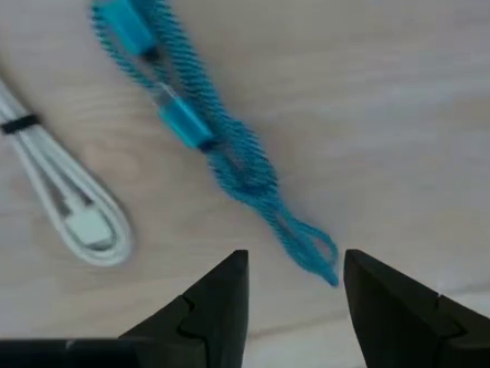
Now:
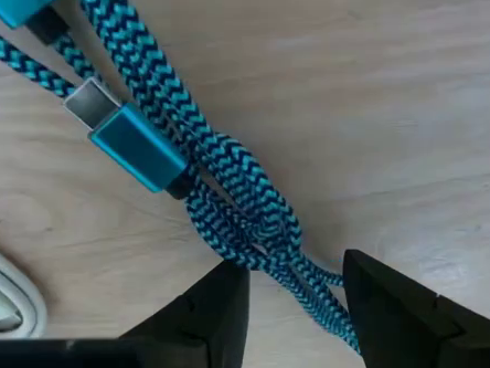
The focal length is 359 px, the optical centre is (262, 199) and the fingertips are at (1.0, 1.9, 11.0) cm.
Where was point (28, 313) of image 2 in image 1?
[120, 236]
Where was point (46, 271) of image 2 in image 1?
[134, 208]
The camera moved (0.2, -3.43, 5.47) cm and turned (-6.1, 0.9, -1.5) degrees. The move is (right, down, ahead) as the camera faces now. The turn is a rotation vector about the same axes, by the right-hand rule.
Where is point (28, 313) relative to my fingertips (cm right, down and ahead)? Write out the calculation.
Same point in image 1: (120, 236)
Lens distortion: small
Without the rotation = (120, 236) rotated by (6.1, -0.9, 1.5) degrees = (114, 194)
Shift in y = 194 - 313 = -119 px
Pixels from centre = 194 - 199 = -5 px
Depth = (focal length * move down - pixels from centre * move ahead) / shift = (359 * (-3.43) - (-5) * 5.47) / (-119) = (-1231.37 - (-27.35)) / (-119) = -1204.02 / (-119) = 10.1 cm
Right of the camera = (x - centre x) * depth / focal length = (28 - 262) * 10.1 / 359 = -6.6 cm
Down from the camera = (y - centre y) * depth / focal length = (313 - 199) * 10.1 / 359 = 3.2 cm
Offset = (right, down, depth) - fingertips = (-6.6, 3.2, 10.1) - (1.0, 1.9, 11.0) = (-7.6, 1.3, -0.9) cm
If I closed now, would that point be between the fingertips? no
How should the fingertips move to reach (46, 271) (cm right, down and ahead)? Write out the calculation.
Same point in image 1: (134, 208)
Lens distortion: small
Without the rotation = (134, 208) rotated by (6.1, -0.9, 1.5) degrees = (127, 166)
Shift in y = 166 - 271 = -105 px
Pixels from centre = 166 - 199 = -33 px
Depth = (focal length * move down - pixels from centre * move ahead) / shift = (359 * (-3.43) - (-33) * 5.47) / (-105) = (-1231.37 - (-180.51)) / (-105) = -1050.86 / (-105) = 10.0 cm
Right of the camera = (x - centre x) * depth / focal length = (46 - 262) * 10.0 / 359 = -6.0 cm
Down from the camera = (y - centre y) * depth / focal length = (271 - 199) * 10.0 / 359 = 2.0 cm
Offset = (right, down, depth) - fingertips = (-6.0, 2.0, 10.0) - (1.0, 1.9, 11.0) = (-7.0, 0.1, -1.0) cm
If I closed now, would that point be between the fingertips? no
